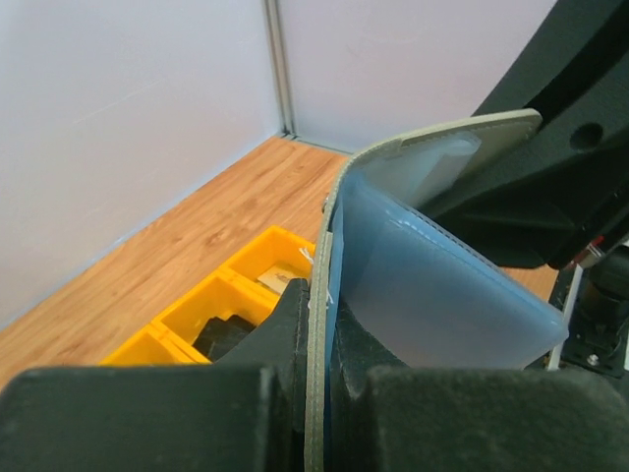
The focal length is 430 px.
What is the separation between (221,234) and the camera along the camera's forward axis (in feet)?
2.65

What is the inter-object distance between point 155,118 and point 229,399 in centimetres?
85.6

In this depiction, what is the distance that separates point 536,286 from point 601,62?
1.901 feet

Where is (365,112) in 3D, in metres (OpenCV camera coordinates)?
(0.118, -0.286, 0.985)

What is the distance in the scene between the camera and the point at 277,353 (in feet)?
0.28

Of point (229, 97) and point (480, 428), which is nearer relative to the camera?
point (480, 428)

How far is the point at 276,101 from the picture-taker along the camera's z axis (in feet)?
3.55

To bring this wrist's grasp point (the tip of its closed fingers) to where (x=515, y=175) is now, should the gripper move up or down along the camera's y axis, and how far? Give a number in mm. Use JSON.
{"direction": "up", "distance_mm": 40}

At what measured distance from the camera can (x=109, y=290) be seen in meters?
0.72

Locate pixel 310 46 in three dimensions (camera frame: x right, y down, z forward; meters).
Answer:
(-0.010, -0.429, 0.965)

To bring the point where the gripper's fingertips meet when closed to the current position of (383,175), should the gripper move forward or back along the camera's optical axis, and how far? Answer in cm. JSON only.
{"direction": "back", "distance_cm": 3.0}

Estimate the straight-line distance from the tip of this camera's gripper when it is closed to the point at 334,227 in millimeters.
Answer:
53

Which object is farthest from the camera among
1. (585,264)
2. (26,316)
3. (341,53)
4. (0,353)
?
(341,53)

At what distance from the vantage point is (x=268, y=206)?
86.3 cm

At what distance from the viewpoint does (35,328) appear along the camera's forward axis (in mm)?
671

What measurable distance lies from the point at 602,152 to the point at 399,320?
9.5cm

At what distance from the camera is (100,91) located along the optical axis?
702mm

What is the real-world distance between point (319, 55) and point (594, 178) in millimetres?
906

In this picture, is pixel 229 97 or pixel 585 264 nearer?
pixel 585 264

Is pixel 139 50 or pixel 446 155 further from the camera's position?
pixel 139 50

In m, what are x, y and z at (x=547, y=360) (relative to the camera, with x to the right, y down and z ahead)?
(0.317, 0.169, 0.564)

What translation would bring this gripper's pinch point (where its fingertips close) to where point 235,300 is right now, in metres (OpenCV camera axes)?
(-0.118, 0.074, 0.475)

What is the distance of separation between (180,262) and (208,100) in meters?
0.36

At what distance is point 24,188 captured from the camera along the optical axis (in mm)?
647

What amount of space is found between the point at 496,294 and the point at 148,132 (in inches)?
31.87

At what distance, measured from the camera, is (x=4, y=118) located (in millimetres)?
600

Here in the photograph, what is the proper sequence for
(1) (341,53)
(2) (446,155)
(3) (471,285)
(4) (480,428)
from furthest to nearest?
(1) (341,53) > (2) (446,155) > (3) (471,285) > (4) (480,428)
